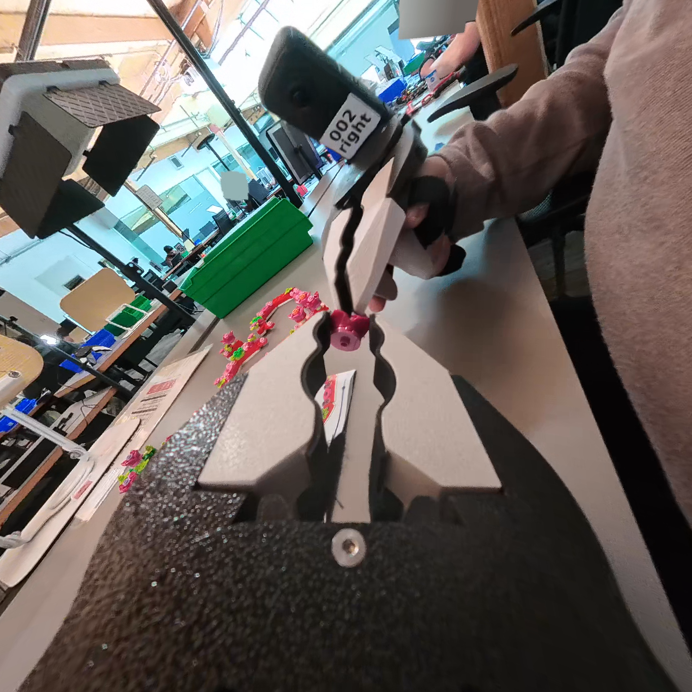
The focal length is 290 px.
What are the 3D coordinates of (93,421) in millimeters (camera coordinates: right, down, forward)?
(-1284, 385, 1479)

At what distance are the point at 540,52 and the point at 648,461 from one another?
1.71 m

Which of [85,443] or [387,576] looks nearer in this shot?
[387,576]

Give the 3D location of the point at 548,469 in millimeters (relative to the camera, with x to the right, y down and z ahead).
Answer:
(46, 28, 67)

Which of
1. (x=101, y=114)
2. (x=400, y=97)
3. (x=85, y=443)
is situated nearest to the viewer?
(x=101, y=114)

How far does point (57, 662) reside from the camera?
0.04 meters

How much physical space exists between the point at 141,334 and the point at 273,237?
158.0 cm

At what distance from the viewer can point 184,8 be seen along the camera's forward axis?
4.69 m

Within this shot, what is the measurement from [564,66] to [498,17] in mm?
1432

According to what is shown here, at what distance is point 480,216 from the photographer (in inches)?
9.78

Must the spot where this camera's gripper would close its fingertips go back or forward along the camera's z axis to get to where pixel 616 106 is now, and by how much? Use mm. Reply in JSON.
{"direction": "back", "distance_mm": 34}

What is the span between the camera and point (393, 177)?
16.3 cm

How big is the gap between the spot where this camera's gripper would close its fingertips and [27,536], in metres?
0.59

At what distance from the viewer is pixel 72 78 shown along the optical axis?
44.3cm

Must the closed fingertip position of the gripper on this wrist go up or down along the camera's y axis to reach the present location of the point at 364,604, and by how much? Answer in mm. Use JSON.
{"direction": "down", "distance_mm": 54}

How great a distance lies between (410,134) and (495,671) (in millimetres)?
219

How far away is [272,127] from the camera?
1603mm

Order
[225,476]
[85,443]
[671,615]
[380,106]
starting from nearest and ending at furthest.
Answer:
[225,476], [671,615], [380,106], [85,443]

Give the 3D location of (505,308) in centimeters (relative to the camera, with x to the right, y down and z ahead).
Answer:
(11.0, -2.6, 20.0)

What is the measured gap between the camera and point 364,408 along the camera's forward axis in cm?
21.4

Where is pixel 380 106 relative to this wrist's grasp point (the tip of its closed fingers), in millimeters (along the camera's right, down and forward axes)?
(24, -158, 57)

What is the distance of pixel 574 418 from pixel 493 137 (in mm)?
218

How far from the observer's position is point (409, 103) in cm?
133.6

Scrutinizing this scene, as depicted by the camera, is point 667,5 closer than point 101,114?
Yes

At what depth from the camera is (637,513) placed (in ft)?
0.35

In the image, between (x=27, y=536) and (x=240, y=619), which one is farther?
(x=27, y=536)

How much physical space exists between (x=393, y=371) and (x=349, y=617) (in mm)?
64
